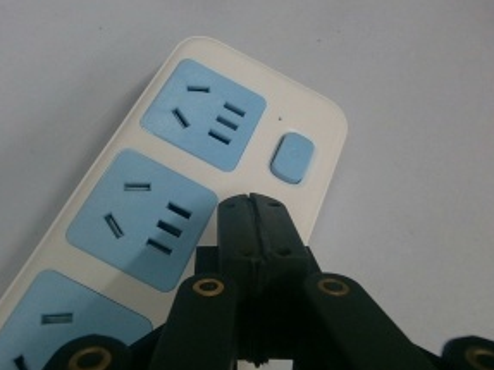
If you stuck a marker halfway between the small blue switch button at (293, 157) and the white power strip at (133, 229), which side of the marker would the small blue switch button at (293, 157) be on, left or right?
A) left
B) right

B) right

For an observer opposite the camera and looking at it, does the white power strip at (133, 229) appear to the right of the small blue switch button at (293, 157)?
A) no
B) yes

B) yes

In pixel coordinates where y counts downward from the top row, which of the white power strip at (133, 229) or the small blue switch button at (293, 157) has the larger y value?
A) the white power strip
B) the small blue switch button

A) the white power strip

